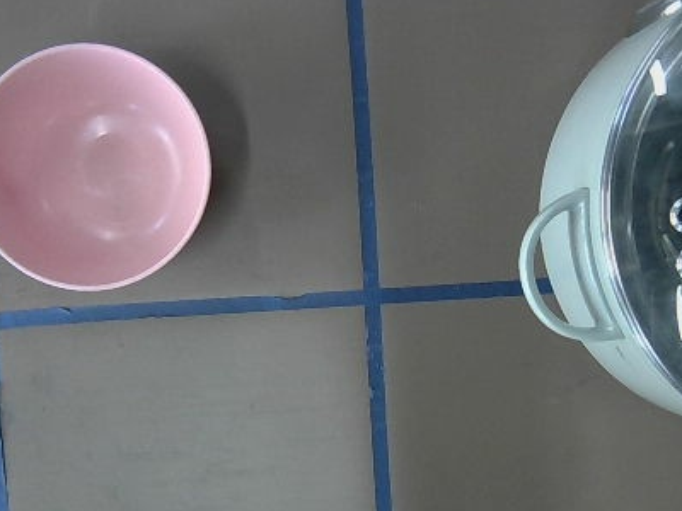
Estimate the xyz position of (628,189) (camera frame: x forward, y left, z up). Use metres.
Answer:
(0.358, -0.132, 0.030)

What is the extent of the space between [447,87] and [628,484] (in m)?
0.273

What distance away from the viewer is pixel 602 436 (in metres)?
0.484

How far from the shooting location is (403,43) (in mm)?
487

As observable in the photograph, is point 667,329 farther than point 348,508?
No

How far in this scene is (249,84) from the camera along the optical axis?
49.0 centimetres

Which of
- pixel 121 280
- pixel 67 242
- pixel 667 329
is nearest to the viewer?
pixel 667 329

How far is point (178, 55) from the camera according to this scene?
1.614 feet

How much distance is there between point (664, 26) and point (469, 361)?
22.4cm

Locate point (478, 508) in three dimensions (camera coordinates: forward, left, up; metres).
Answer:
(0.487, -0.086, -0.160)

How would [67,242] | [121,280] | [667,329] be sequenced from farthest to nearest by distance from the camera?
1. [67,242]
2. [121,280]
3. [667,329]

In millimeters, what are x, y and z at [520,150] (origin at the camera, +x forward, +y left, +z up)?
(485, -111, 65)

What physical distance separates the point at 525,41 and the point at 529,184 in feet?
0.286

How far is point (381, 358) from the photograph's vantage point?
489 mm

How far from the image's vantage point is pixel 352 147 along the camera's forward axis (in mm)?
489

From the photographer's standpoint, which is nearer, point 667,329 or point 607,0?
point 667,329

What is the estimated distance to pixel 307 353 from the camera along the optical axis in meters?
0.490

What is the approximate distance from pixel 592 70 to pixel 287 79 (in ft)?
0.591

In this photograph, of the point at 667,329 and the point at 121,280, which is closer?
the point at 667,329

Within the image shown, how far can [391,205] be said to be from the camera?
488 mm

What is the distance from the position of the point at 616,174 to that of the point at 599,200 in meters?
0.015

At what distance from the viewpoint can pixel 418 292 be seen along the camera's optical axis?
48.8 cm

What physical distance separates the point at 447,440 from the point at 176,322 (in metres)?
0.184
